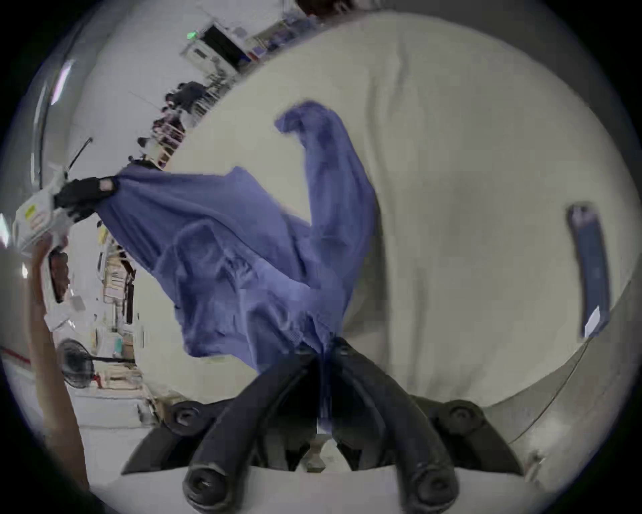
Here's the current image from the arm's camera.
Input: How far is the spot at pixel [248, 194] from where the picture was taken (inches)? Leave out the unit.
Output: 11.8
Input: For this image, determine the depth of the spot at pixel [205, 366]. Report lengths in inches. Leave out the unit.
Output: 11.3
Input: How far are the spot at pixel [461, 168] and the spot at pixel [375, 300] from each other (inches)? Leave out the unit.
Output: 7.2
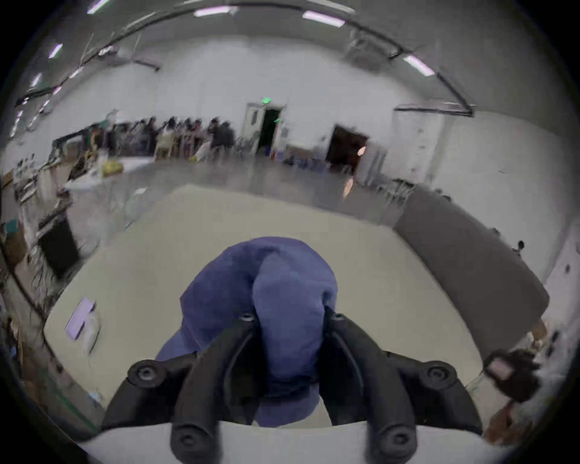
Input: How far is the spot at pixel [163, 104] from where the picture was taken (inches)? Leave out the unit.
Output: 180.6
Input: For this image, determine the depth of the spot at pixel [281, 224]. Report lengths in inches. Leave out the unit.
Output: 41.1
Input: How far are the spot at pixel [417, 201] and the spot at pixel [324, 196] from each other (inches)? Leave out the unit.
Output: 102.2
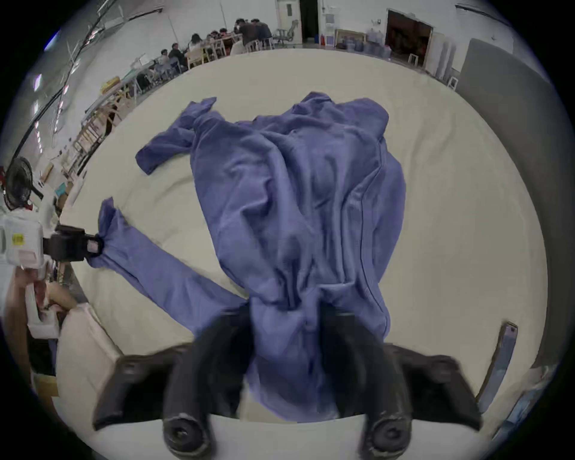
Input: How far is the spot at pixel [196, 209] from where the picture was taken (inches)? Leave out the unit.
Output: 7.3
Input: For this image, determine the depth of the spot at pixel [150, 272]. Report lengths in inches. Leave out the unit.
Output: 7.4
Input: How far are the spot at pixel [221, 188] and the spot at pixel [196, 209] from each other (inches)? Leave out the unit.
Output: 2.0
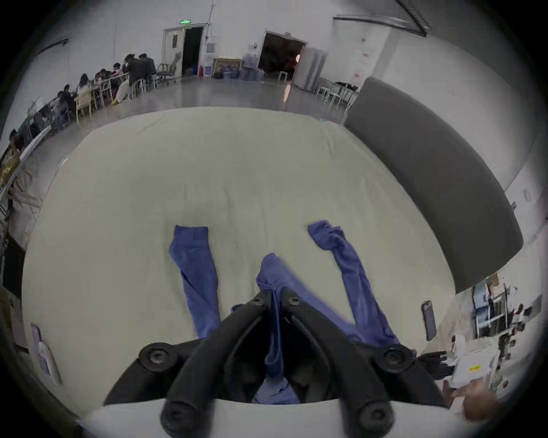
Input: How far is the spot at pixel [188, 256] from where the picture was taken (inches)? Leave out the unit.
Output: 12.4
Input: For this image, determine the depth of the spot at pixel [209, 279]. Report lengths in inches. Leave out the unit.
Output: 11.9
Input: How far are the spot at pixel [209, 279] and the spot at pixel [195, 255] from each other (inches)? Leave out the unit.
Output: 2.4
